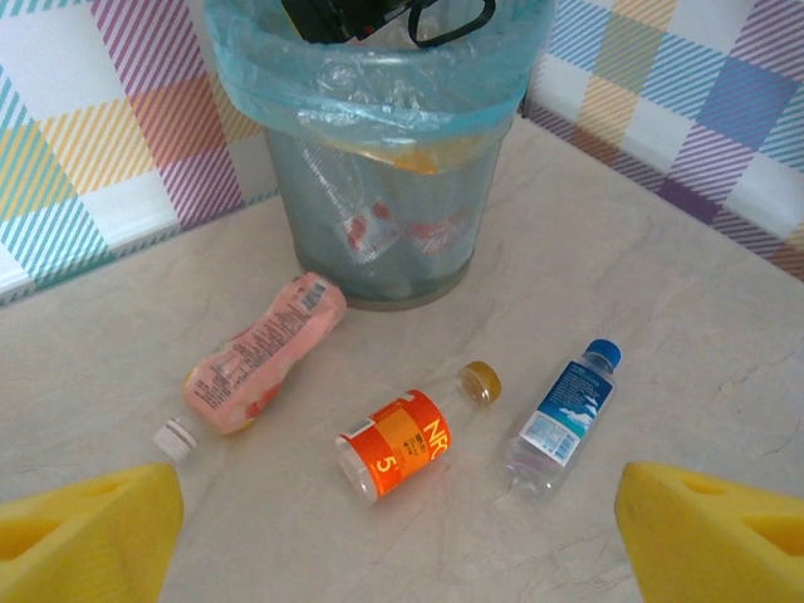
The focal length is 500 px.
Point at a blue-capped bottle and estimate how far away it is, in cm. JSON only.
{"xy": [550, 439], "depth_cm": 38.5}
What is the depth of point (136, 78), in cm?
50.3
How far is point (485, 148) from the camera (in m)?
0.381
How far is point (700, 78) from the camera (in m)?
0.632
